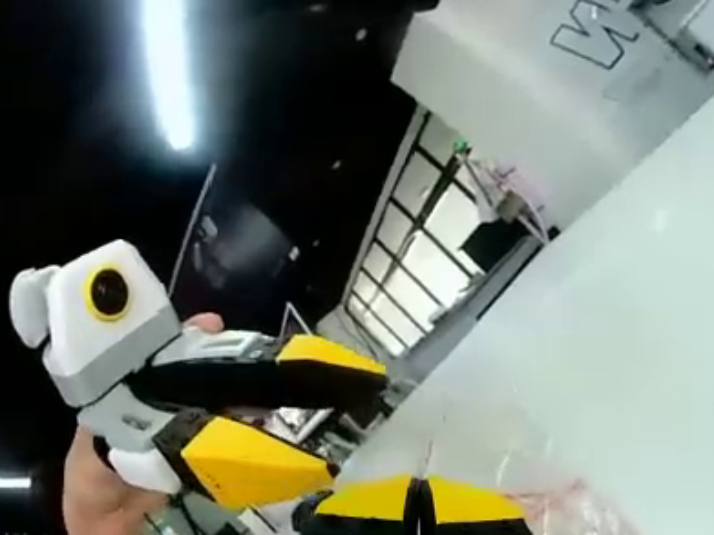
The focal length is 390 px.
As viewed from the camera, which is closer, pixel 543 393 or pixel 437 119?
pixel 543 393

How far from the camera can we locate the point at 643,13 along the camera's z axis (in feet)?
4.781

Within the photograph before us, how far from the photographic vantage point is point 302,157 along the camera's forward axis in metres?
3.370

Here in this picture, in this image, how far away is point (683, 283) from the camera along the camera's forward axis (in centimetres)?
20.1

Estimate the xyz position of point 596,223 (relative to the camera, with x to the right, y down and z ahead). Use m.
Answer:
(0.525, -0.108, 0.734)

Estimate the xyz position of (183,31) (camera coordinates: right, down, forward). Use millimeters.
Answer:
(-1041, -1362, 1758)

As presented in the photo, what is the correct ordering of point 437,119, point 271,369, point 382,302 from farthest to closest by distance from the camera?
point 382,302 → point 437,119 → point 271,369

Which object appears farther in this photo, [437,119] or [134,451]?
[437,119]

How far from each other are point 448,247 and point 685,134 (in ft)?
13.091

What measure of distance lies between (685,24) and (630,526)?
234.3cm

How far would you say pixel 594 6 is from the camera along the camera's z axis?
174.1cm

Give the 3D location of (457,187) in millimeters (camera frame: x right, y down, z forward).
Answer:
(1064, -880, 3995)

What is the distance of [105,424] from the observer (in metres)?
0.133

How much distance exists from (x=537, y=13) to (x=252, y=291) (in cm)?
260.5

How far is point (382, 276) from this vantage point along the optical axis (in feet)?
18.611

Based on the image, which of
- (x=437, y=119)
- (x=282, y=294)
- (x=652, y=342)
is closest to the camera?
(x=652, y=342)

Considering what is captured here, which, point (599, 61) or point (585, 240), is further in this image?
point (599, 61)

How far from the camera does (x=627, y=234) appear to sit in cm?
44.2

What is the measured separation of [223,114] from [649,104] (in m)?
2.884

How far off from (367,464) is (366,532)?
23.79 inches

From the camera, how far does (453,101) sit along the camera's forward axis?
273.4cm

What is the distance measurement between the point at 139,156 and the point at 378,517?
2.701m

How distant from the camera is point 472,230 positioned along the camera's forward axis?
4.131 m
